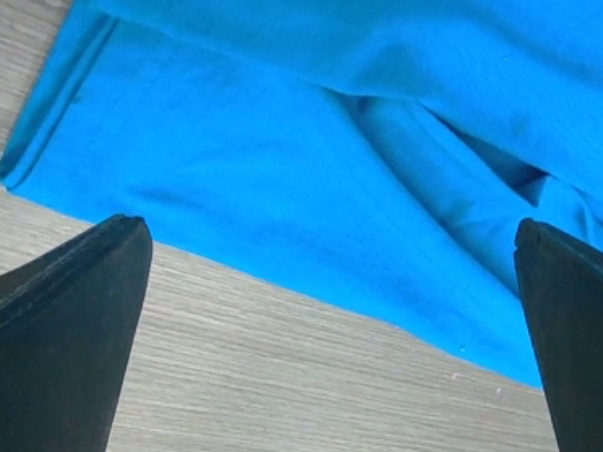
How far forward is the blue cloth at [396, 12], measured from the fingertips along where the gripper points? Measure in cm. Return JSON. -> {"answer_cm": 8.1}
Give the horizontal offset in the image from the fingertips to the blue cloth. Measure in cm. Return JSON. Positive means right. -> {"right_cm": 2.0}
